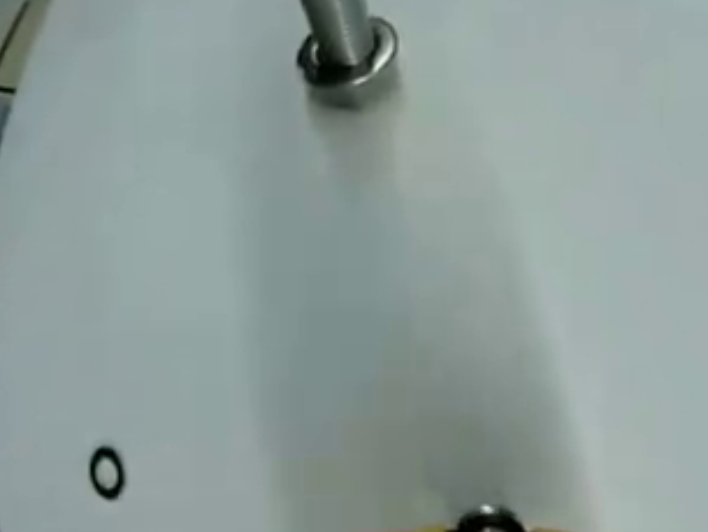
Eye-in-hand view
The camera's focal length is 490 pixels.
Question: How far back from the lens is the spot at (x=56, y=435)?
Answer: Approximately 0.164 metres.

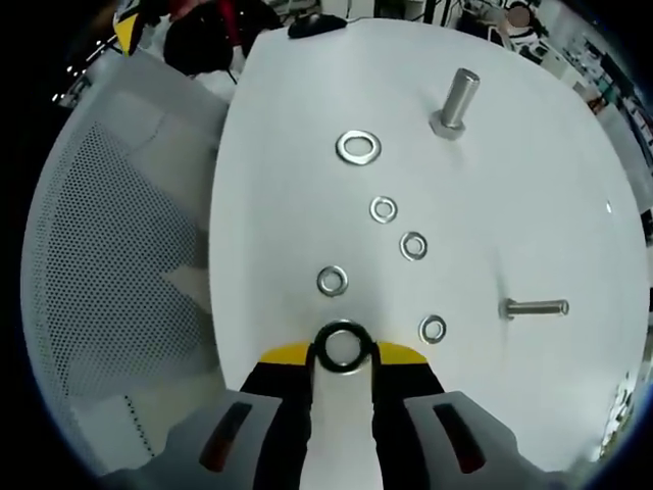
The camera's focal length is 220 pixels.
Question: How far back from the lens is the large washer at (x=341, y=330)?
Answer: Approximately 0.124 metres.

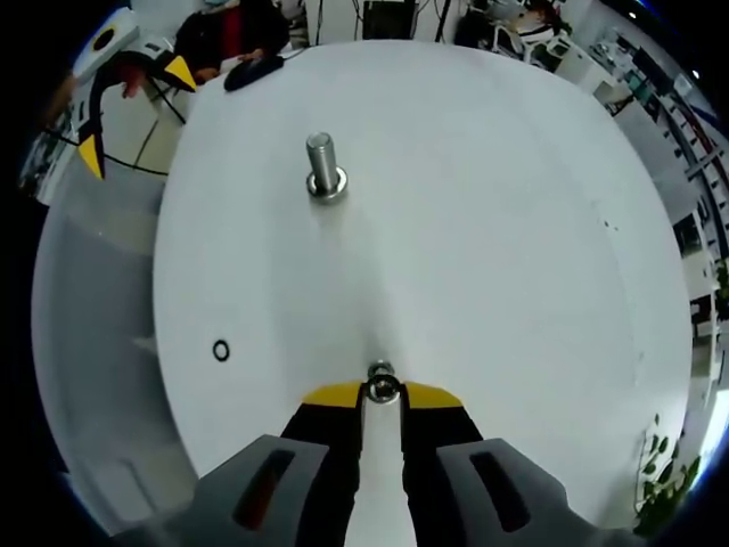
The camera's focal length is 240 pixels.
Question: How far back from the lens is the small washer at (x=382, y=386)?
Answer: Approximately 0.119 metres.

